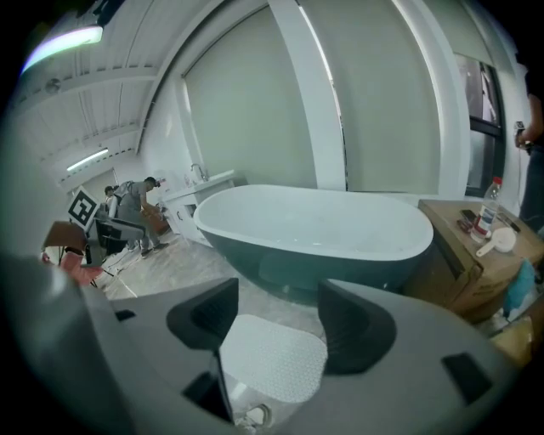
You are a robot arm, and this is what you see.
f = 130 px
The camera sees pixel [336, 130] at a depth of 27 in.
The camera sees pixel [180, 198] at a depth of 43 in.
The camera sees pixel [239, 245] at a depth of 20 in.
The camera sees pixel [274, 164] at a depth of 46 in.
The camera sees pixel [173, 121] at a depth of 52 in.
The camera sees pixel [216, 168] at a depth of 62 in.
